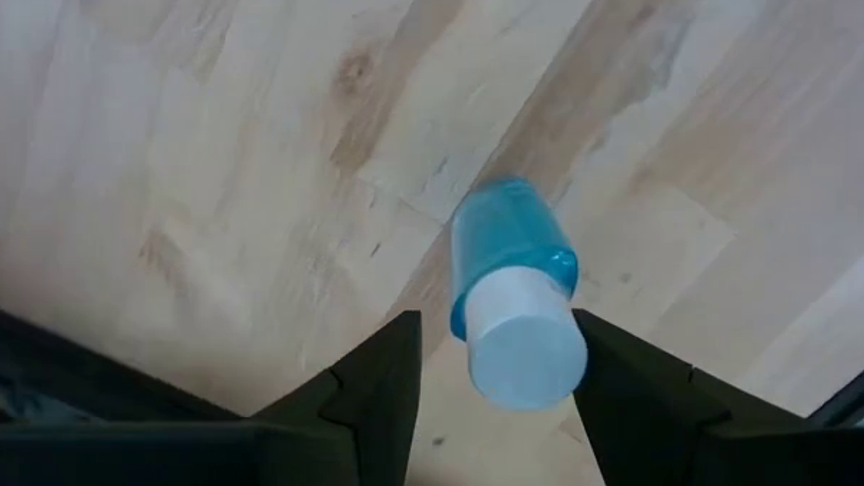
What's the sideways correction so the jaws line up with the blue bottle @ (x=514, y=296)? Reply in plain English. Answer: Maybe 4 millimetres right.
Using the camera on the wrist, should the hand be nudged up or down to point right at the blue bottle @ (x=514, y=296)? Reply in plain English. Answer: Shift up, then it points at the blue bottle @ (x=514, y=296).
